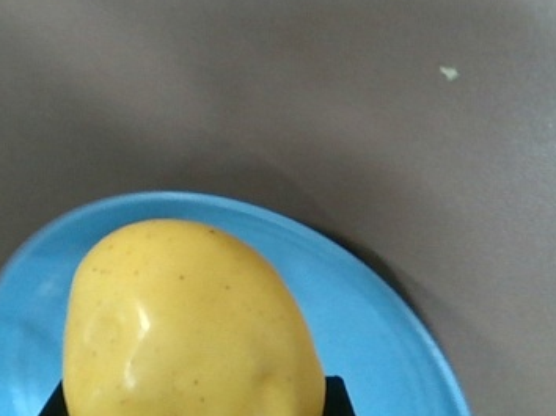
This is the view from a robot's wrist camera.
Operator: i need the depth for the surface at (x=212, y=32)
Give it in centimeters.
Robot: 20.7 centimeters
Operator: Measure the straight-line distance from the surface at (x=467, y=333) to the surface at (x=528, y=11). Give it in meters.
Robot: 0.104 meters
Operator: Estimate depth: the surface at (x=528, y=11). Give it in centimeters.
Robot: 18.0 centimeters
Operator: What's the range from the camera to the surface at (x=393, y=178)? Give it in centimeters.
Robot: 20.3 centimeters
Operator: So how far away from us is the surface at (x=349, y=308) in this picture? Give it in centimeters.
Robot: 20.6 centimeters
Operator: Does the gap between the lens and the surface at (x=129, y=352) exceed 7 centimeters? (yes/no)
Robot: Yes
